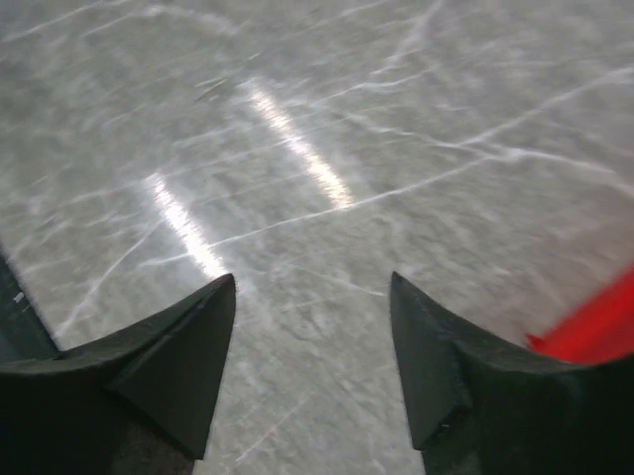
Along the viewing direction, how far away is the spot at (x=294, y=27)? 37.7 centimeters
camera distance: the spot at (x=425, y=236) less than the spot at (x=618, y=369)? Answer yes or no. no
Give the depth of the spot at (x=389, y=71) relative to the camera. 36.2 centimeters
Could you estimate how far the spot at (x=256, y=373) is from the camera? 33.5 centimeters
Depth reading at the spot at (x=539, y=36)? 35.2 centimeters
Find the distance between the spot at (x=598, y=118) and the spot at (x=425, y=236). 18.4 centimeters
